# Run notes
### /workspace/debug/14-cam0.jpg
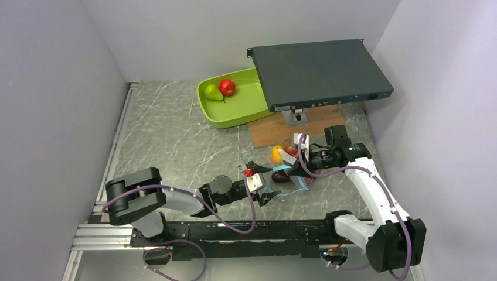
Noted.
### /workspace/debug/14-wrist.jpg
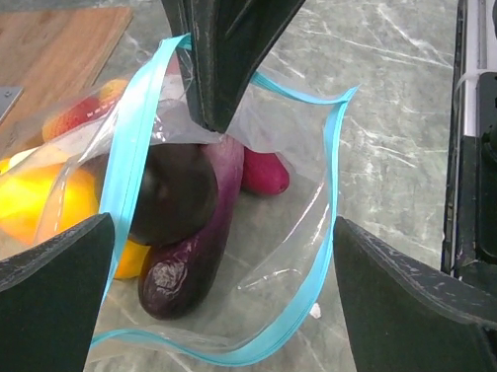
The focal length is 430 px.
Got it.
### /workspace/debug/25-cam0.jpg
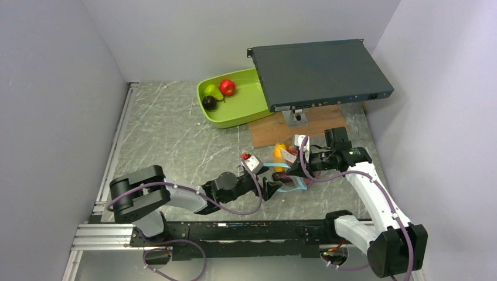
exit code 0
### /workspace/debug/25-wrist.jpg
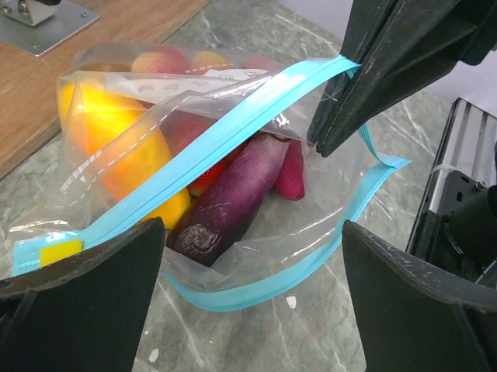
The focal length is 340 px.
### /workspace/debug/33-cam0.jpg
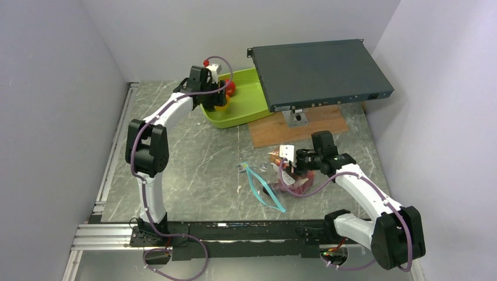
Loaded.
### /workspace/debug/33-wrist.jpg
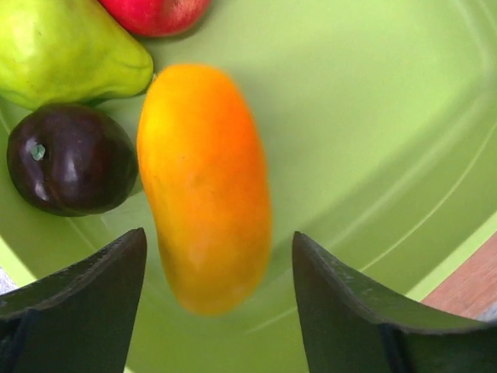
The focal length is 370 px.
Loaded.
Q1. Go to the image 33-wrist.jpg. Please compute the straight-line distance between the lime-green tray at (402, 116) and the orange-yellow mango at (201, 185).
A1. Approximately 19.1 cm.

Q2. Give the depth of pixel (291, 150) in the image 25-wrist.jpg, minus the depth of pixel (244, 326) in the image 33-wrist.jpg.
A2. 4.4 cm.

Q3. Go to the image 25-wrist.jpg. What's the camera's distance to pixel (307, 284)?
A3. Approximately 27.4 cm.

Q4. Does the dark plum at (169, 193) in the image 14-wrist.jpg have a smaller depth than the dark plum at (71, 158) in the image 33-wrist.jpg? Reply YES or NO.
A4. NO.

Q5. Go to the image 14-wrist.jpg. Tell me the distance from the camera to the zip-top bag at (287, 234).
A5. Approximately 31.1 cm.

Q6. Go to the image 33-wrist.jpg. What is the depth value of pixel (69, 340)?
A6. Approximately 7.7 cm.

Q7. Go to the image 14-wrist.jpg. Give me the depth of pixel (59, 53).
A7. Approximately 48.2 cm.

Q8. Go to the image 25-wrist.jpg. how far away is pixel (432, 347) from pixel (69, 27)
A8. Approximately 42.8 cm.

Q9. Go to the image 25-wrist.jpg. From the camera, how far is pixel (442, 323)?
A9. Approximately 6.2 cm.

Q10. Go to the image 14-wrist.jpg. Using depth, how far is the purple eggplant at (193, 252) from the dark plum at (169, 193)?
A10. Approximately 4.7 cm.

